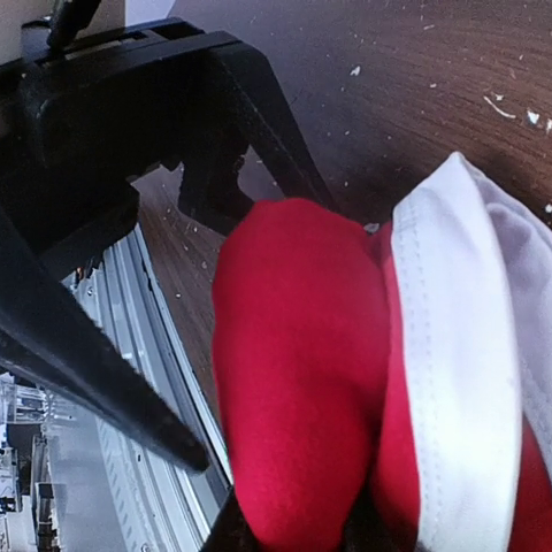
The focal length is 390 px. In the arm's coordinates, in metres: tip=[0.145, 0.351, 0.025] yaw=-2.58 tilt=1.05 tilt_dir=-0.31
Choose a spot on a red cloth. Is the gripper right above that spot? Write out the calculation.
Red cloth: pixel (307, 353)
Where the gripper would land: (347, 472)
Offset right in the image ≈ 0.029 m, after correcting for the viewing angle (in raw pixels, the point is left of the landing spot)
Offset up in the image ≈ 0.030 m
Image right, in the arm's axes = (cos(yaw), sin(yaw)) = (cos(-2.58), sin(-2.58)) = (-0.846, -0.533)
Image up, in the arm's axes = (-sin(yaw), cos(yaw)) = (0.533, -0.846)
Move = offset right × image right + offset up × image up = 0.029 × (-0.846, -0.533) + 0.030 × (0.533, -0.846) = (-0.009, -0.041) m
New position = tip + move = (0.145, 0.351) + (-0.009, -0.041) = (0.136, 0.310) m
Length of the move = √((-0.009)² + (-0.041)²) = 0.042 m
Lined up (within 0.02 m)? 0.042 ≥ 0.02, so no
